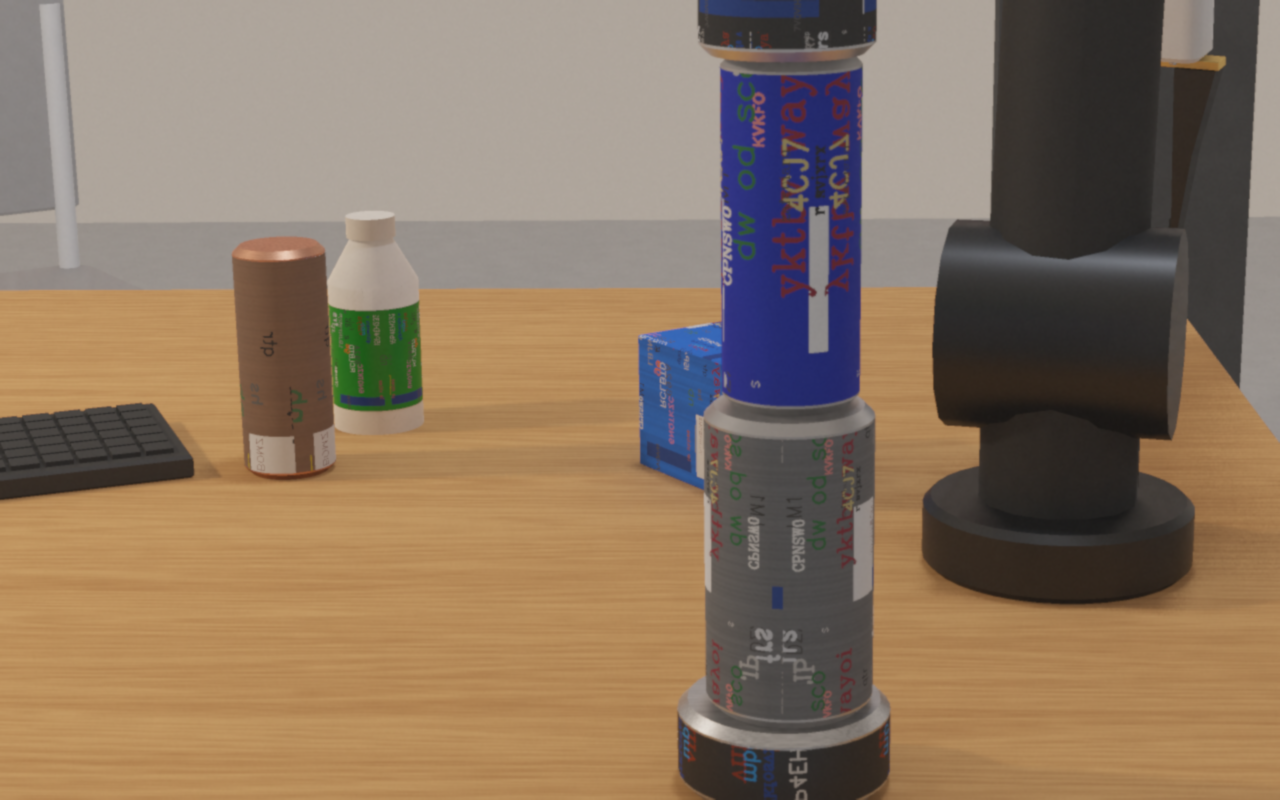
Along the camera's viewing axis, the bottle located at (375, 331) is one hundred forty-four centimetres out.
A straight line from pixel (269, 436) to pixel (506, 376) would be twenty-seven centimetres long.
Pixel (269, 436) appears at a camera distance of one hundred thirty-six centimetres.
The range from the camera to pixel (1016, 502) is one hundred seventeen centimetres.
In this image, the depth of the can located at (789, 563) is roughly eighty-nine centimetres.
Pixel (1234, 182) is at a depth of two hundred seventy-five centimetres.
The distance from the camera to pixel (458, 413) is one hundred fifty centimetres.
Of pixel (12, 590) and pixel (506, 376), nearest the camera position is pixel (12, 590).
